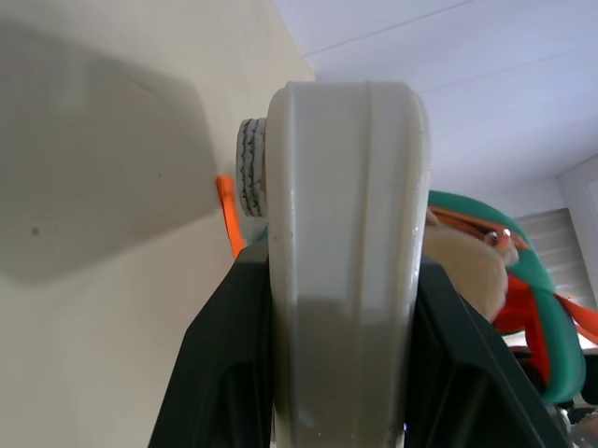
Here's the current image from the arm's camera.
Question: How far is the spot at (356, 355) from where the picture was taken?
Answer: around 6.5 cm

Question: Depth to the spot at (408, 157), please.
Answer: around 6.3 cm

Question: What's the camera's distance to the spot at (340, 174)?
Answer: around 6.4 cm

